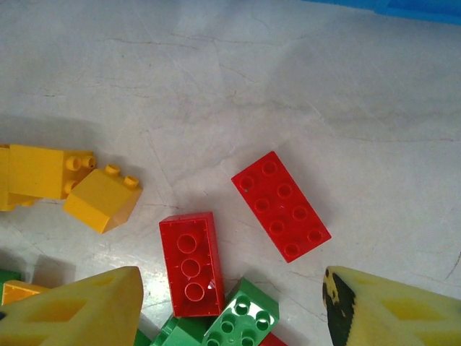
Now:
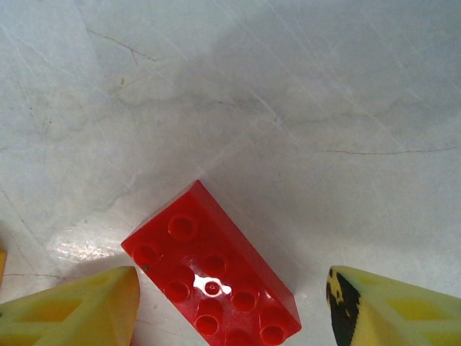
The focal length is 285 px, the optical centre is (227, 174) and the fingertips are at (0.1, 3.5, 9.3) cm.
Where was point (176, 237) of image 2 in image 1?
[265, 173]
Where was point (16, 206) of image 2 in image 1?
[160, 161]
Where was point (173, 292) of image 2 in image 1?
[259, 206]
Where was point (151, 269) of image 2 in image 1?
[248, 192]
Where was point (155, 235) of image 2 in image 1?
[253, 172]
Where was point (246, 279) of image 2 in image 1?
[301, 201]
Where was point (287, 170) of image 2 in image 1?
[326, 148]
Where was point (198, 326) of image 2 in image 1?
[271, 228]
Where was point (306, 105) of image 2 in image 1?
[338, 111]
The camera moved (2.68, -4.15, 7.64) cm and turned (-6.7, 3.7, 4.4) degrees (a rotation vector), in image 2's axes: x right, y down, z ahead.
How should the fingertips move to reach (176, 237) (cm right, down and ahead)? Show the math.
Match in image 1: (265, 173)
Lens distortion: small
Without the rotation = (265, 173) rotated by (6.7, -3.7, -4.4) degrees = (245, 137)
Parallax in y = 137 - 237 = -100 px
Pixels from centre = 137 - 174 = -37 px
Depth = (focal length × move down - pixels from centre × move ahead) / parallax = (285 × (-4.15) - (-37) × 7.64) / (-100) = (-1182.75 - (-282.68)) / (-100) = -900.07 / (-100) = 9.0 cm
Right of the camera = (x - centre x) × depth / focal length = (176 - 227) × 9.0 / 285 = -1.6 cm
Down from the camera = (y - centre y) × depth / focal length = (237 - 174) × 9.0 / 285 = 2.0 cm
From the fingertips = (right, down, depth) - fingertips = (-1.6, 2.0, 9.0) - (0.1, 3.5, 9.3) = (-1.7, -1.5, -0.3) cm
Between the fingers? maybe
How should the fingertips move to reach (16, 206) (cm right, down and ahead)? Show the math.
Match in image 1: (160, 161)
Lens distortion: small
Without the rotation = (160, 161) rotated by (6.7, -3.7, -4.4) degrees = (137, 133)
Parallax in x = 137 - 16 = 121 px
Pixels from centre = 137 - 227 = -90 px
Depth = (focal length × move right - pixels from centre × move ahead) / parallax = (285 × 2.68 - (-90) × 7.64) / 121 = (763.8 - (-687.6)) / 121 = 1451.4 / 121 = 12.0 cm
Right of the camera = (x - centre x) × depth / focal length = (16 - 227) × 12.0 / 285 = -8.9 cm
Down from the camera = (y - centre y) × depth / focal length = (206 - 174) × 12.0 / 285 = 1.3 cm
From the fingertips = (right, down, depth) - fingertips = (-8.9, 1.3, 12.0) - (0.1, 3.5, 9.3) = (-9.0, -2.2, 2.7) cm
Between the fingers? no
